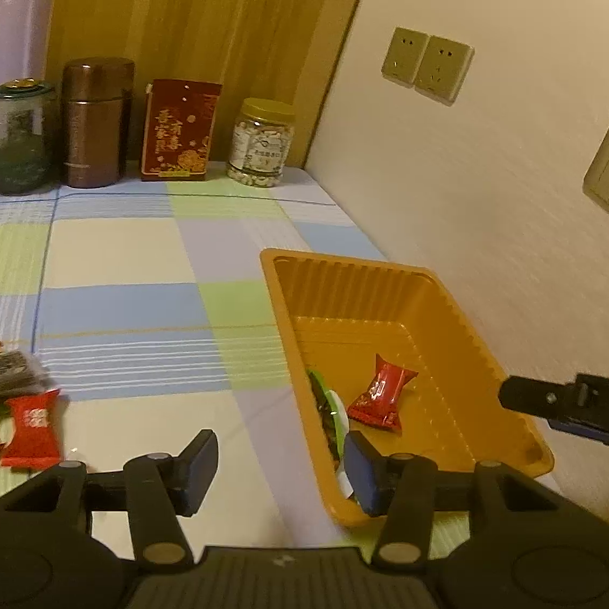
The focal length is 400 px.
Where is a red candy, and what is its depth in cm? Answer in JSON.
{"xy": [378, 392], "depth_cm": 34.3}
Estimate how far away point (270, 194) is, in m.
0.648
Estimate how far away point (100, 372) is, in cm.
32.3
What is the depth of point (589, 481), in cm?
31.2
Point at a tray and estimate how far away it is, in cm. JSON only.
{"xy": [347, 280], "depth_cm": 42.6}
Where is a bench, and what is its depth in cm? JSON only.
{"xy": [120, 280], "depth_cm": 41.2}
